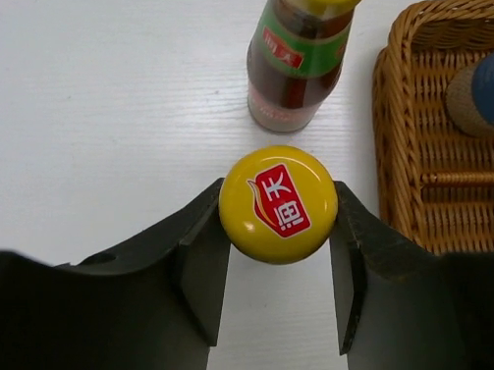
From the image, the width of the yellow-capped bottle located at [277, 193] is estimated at 1.4 inches.
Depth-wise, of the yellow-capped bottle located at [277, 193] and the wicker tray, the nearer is the yellow-capped bottle.
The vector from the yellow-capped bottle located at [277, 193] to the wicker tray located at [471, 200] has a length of 9.4 inches.
